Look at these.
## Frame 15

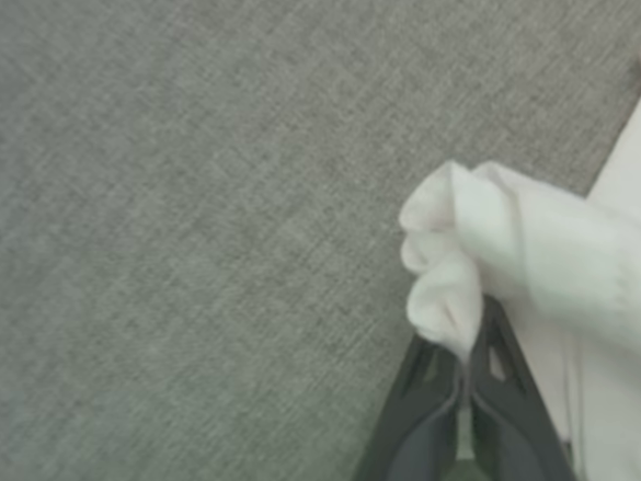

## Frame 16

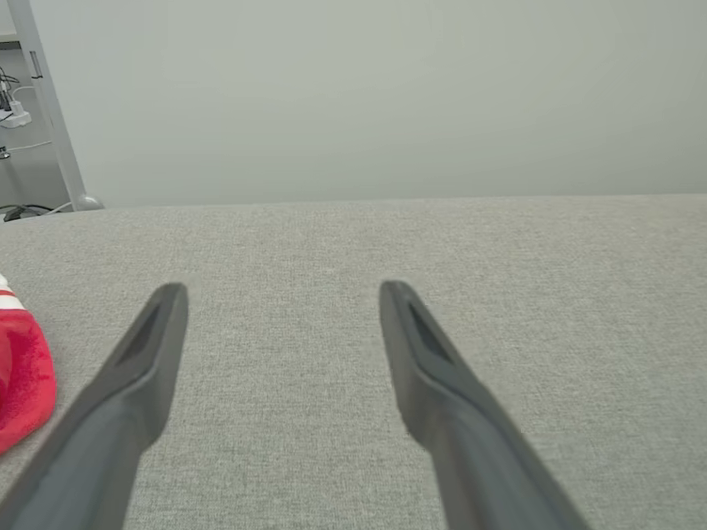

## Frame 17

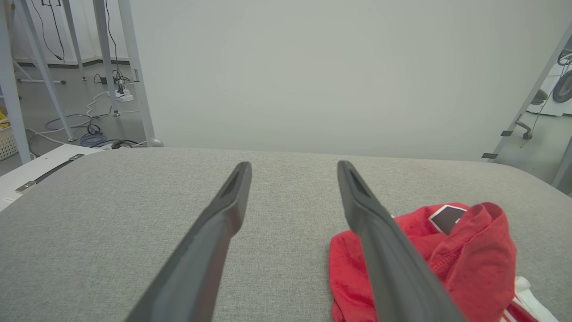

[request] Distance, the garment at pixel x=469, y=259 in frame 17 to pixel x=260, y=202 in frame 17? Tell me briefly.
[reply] Looks like 234 mm.
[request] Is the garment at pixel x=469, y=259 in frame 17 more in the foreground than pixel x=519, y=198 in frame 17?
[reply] Yes.
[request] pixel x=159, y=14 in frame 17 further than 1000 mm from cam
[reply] No.
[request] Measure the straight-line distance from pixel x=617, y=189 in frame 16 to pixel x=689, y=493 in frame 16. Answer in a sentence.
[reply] My estimate is 574 mm.
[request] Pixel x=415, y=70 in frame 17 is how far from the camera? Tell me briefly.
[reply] 606 mm, roughly.
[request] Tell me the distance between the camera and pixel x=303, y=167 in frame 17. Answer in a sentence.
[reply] It's about 407 mm away.
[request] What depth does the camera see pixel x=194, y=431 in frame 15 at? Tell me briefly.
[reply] About 102 mm from the camera.
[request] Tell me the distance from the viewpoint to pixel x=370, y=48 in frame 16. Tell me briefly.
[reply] 596 mm.
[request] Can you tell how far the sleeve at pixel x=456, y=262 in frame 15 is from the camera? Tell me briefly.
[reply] Estimated at 83 mm.
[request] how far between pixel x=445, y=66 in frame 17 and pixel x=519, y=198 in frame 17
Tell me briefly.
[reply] Roughly 391 mm in a straight line.
